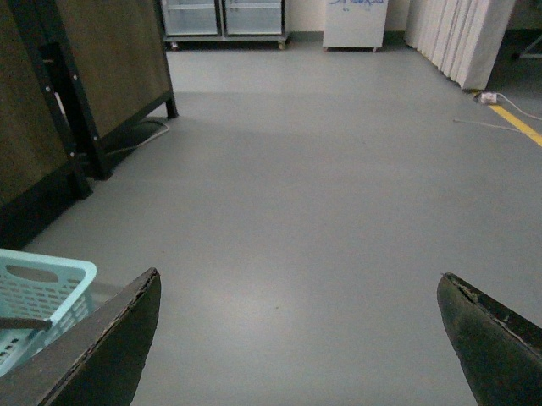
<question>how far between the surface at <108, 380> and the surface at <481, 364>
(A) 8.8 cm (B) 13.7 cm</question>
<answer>(A) 8.8 cm</answer>
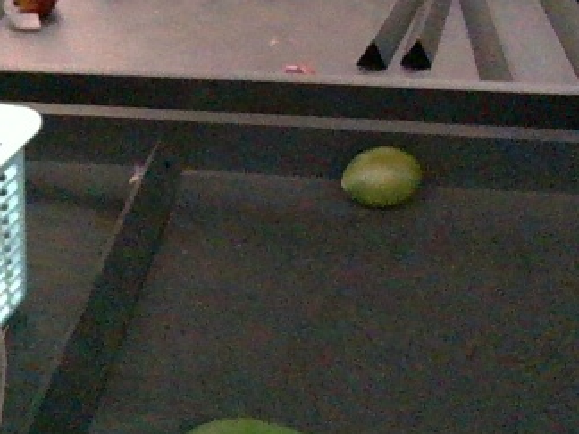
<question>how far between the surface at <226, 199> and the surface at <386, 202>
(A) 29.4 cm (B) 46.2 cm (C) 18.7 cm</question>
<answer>(C) 18.7 cm</answer>
